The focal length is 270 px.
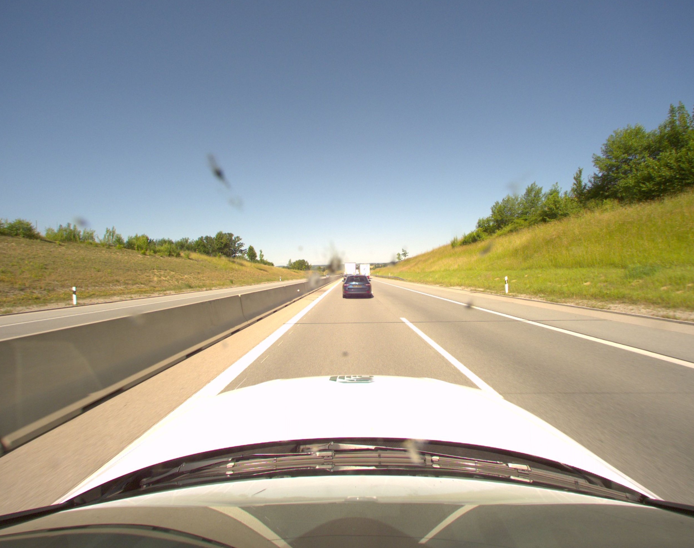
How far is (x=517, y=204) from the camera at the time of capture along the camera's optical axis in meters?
38.8

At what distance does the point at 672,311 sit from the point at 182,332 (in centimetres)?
1404

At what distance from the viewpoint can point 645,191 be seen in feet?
62.4

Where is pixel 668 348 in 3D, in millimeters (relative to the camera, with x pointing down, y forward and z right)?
(1393, 5144, 6114)

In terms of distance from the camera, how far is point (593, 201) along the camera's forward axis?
24.6 metres

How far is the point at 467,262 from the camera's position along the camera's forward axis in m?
32.6

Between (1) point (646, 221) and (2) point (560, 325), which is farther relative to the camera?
(1) point (646, 221)

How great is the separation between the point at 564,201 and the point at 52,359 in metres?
36.0

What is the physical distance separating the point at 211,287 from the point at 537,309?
34.3 metres

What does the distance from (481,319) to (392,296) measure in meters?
9.03

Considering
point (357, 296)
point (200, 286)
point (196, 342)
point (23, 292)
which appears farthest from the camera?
point (200, 286)

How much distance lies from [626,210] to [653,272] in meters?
9.82

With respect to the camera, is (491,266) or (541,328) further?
(491,266)

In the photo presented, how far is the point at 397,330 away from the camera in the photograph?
281 inches

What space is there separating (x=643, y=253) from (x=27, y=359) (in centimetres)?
2057

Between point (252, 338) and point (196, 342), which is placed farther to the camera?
point (252, 338)

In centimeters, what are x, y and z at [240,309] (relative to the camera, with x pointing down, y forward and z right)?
(110, 842, -330)

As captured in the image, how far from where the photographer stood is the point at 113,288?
75.5 feet

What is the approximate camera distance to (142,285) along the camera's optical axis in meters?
26.7

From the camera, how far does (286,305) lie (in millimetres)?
13644

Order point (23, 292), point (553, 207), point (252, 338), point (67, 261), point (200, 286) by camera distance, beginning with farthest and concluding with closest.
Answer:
point (200, 286) > point (553, 207) > point (67, 261) > point (23, 292) > point (252, 338)

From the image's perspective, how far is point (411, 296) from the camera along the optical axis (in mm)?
17219

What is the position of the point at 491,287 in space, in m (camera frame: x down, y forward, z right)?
(1.02, 20.49, 10.93)
